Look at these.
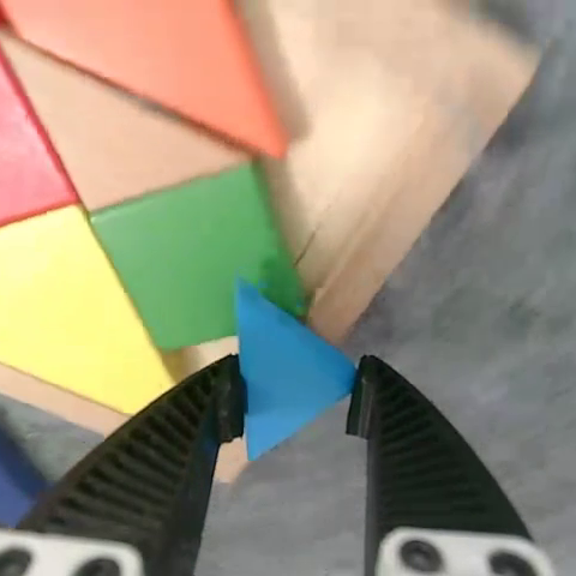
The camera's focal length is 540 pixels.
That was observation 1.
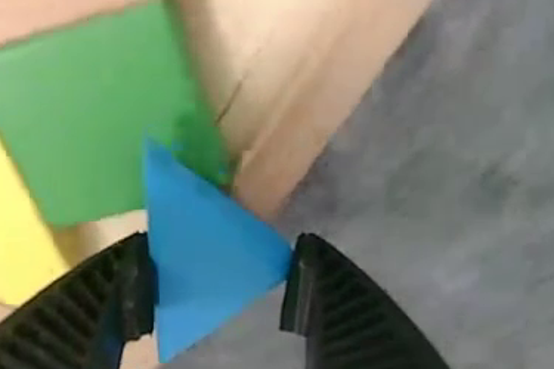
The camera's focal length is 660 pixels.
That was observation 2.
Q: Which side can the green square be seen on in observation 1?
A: left
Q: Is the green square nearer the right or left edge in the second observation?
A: left
